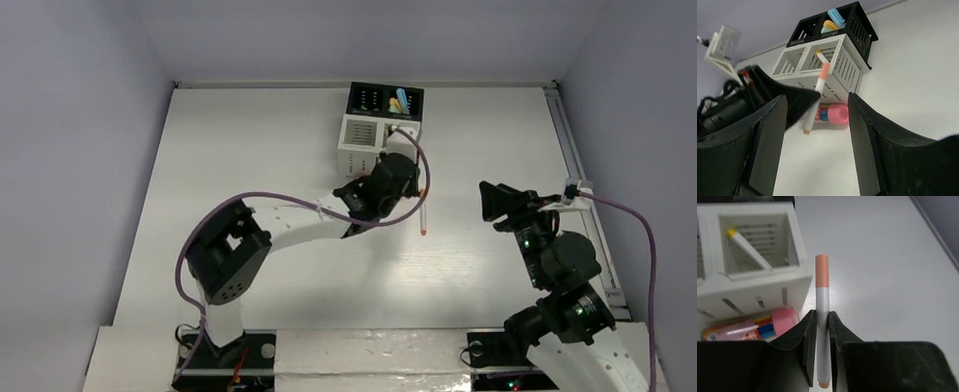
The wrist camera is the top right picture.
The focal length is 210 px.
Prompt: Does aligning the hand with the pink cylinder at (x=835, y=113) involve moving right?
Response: yes

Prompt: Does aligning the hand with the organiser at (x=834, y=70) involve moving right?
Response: yes

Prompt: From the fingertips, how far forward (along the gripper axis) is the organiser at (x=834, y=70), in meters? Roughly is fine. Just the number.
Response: 0.17

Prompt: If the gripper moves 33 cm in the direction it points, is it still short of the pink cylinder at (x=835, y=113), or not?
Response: no

